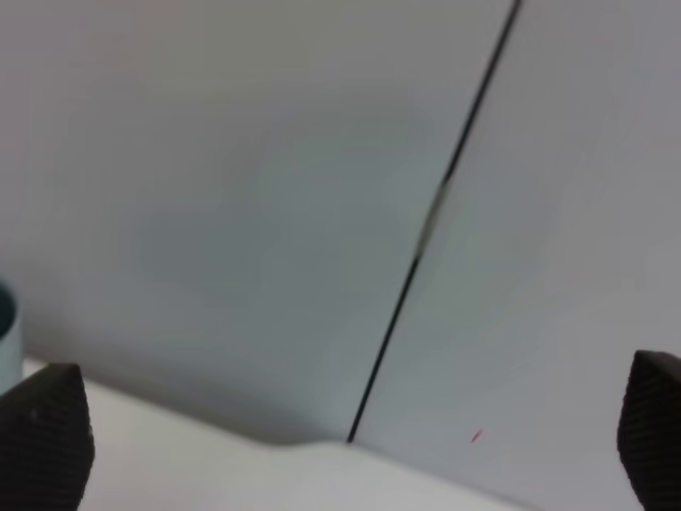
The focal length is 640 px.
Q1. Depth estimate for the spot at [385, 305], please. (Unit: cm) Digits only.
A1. 37.9

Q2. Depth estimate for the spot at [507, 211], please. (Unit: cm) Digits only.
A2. 32.4

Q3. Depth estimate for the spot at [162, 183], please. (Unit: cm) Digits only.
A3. 38.1

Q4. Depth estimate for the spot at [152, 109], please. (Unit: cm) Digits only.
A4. 35.7

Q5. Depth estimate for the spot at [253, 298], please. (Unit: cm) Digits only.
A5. 41.0

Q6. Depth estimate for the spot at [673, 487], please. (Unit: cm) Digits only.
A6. 10.7

